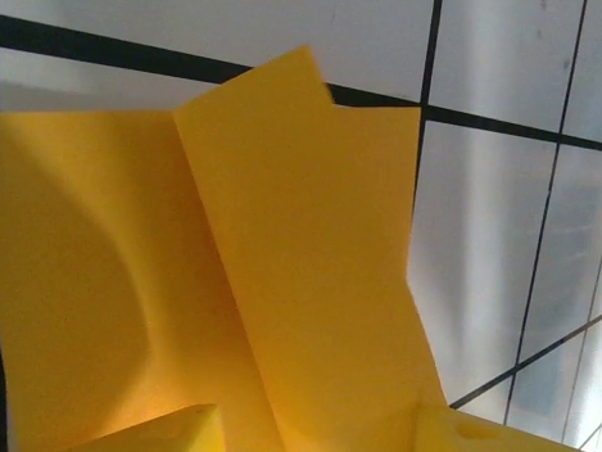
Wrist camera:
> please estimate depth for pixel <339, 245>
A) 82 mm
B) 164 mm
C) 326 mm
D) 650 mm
A) 82 mm
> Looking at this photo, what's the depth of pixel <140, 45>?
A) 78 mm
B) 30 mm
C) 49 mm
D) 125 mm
A) 78 mm
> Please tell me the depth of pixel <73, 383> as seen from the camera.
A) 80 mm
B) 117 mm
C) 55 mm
A) 80 mm
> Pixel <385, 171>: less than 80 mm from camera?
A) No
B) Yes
A) No
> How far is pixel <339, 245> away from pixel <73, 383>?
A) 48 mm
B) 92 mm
A) 48 mm
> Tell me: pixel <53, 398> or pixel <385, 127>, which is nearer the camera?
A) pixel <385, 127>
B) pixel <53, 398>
B) pixel <53, 398>
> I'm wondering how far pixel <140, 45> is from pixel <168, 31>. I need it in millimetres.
5 mm.
